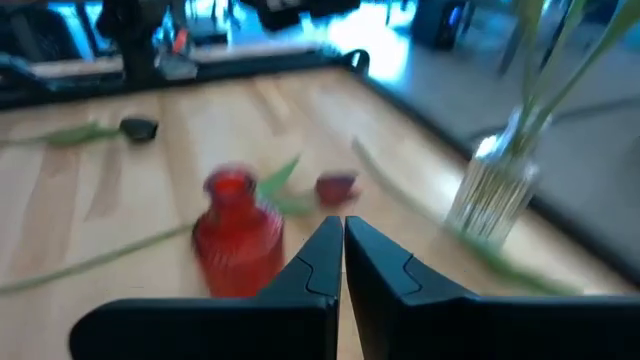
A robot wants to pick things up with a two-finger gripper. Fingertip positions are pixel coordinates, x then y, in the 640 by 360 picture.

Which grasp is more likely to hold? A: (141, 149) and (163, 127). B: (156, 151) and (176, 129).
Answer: A

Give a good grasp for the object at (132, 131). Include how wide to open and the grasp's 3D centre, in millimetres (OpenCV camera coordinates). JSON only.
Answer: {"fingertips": [[116, 133], [166, 140]], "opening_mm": 72, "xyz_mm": [-232, -52, 425]}

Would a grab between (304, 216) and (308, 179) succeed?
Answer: No

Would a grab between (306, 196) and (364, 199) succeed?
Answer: Yes

